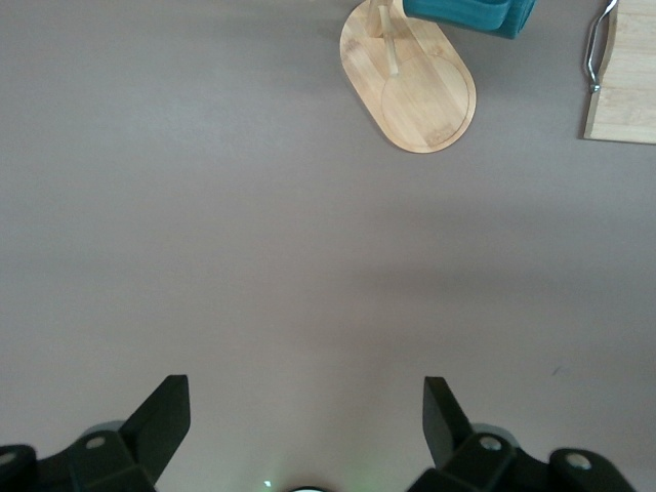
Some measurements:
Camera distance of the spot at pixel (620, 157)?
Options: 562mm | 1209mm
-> 562mm
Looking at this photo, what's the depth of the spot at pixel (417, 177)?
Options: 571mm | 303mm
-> 571mm
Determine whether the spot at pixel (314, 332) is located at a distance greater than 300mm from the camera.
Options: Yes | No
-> Yes
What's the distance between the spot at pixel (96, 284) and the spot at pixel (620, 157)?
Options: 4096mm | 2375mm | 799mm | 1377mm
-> 799mm
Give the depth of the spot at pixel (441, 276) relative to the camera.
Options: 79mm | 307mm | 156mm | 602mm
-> 602mm
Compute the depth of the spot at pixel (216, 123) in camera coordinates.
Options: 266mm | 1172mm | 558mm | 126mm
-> 558mm
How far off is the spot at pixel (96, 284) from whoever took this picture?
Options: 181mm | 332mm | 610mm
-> 610mm
